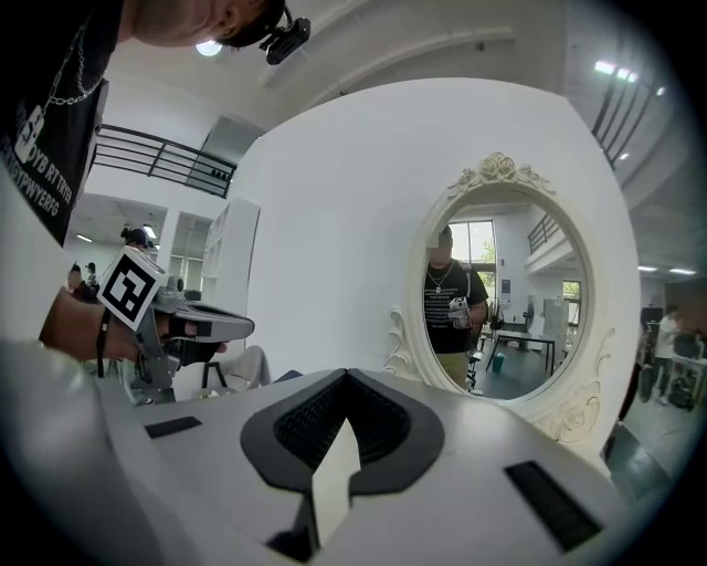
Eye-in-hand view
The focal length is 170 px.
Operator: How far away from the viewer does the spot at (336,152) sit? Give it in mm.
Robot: approx. 740 millimetres
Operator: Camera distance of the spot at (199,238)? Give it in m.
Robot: approx. 2.876 metres
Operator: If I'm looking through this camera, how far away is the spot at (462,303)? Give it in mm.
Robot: approx. 388 millimetres
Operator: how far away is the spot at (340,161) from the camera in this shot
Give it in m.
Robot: approx. 0.708 metres
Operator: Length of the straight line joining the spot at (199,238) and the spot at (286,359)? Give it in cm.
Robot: approx. 388.0 centimetres
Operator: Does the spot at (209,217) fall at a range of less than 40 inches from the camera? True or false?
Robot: false
